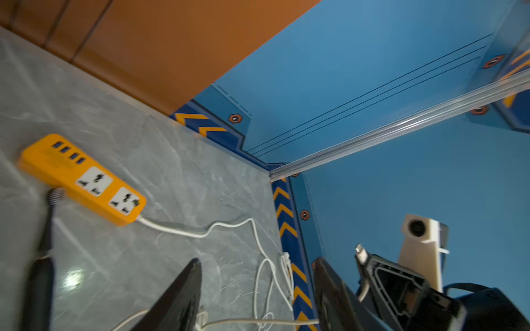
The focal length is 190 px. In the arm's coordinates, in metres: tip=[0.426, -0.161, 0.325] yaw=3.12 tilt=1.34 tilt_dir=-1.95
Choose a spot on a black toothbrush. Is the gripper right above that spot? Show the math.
Black toothbrush: at (39, 286)
Spot straight below the gripper: (54, 299)
Gap right in the image ≈ -0.024 m
Gap up in the image ≈ 0.009 m
Image right, in the arm's axes = (cos(yaw), sin(yaw)) = (cos(3.12), sin(3.12)) = (-1.000, 0.022)
Image up, in the arm's axes = (-sin(yaw), cos(yaw)) = (-0.022, -1.000)
Move = gap right × image right + gap up × image up = -0.024 × (-1.000, 0.022) + 0.009 × (-0.022, -1.000) = (0.024, -0.010) m
Goal = tip + move = (0.426, -0.161) + (0.024, -0.010) = (0.450, -0.171) m
Length of the move = √(0.024² + (-0.010)²) = 0.026 m
Lined up (within 0.02 m)? 0.026 ≥ 0.02, so no
